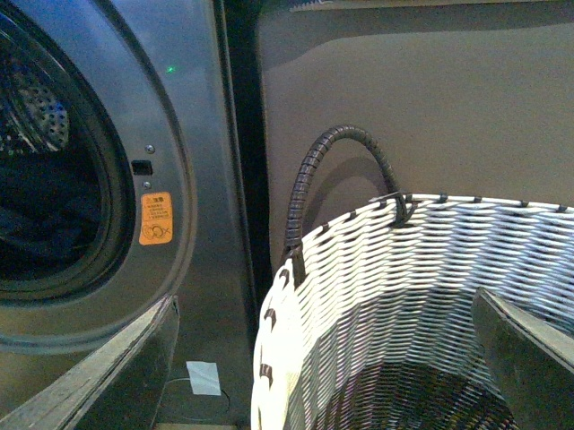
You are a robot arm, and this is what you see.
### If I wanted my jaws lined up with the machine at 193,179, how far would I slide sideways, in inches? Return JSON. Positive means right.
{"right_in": -3.9}

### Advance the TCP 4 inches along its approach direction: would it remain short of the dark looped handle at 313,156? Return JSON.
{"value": true}

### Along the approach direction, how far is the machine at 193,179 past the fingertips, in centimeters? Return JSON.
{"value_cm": 23.8}

